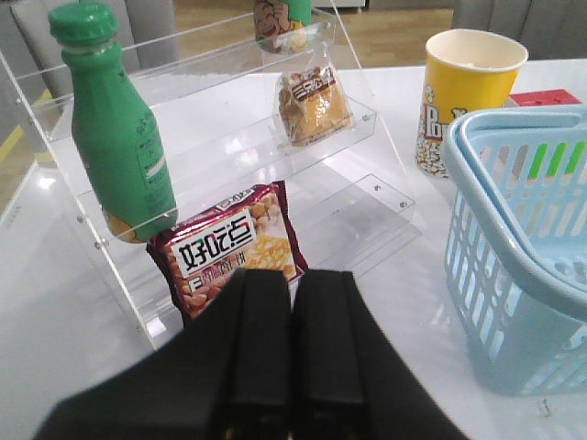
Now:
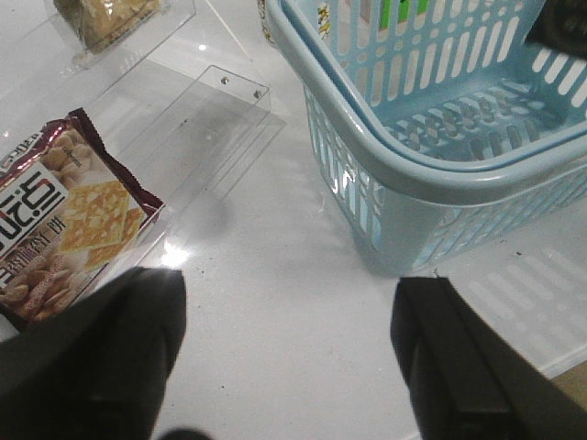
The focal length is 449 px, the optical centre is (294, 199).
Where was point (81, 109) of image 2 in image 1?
[283, 181]
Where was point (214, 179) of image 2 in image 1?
[351, 262]
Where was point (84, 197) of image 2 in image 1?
[263, 244]
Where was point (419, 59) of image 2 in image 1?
[559, 211]
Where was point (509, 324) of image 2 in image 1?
out of view
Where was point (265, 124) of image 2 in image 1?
[403, 230]
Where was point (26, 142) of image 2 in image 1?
[240, 194]
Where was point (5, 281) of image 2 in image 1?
[195, 287]
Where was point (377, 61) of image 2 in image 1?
[521, 202]
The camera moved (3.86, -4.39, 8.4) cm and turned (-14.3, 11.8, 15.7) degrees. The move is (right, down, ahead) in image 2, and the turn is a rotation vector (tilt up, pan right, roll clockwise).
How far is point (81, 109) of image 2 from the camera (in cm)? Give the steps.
Match in image 1: (283, 181)
Lens distortion: small
Corrected for the turn = (283, 181) rotated by (14.3, -11.8, -15.7) degrees = (166, 81)
Disparity in x = 166 - 81 = 85 px
Pixels from centre = 166 - 294 = -128 px
Depth = (focal length * move right - pixels from centre * move ahead) / disparity = (449 * 3.86 - (-128) * 8.4) / 85 = (1733.14 - (-1075.2)) / 85 = 2808.34 / 85 = 33.0 cm
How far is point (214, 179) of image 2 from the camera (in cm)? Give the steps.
Match in image 1: (351, 262)
Lens distortion: small
Corrected for the turn = (351, 262) rotated by (14.3, -11.8, -15.7) degrees = (258, 145)
Disparity in x = 258 - 214 = 44 px
Pixels from centre = 258 - 294 = -36 px
Depth = (focal length * move right - pixels from centre * move ahead) / disparity = (449 * 3.86 - (-36) * 8.4) / 44 = (1733.14 - (-302.4)) / 44 = 2035.54 / 44 = 46.3 cm
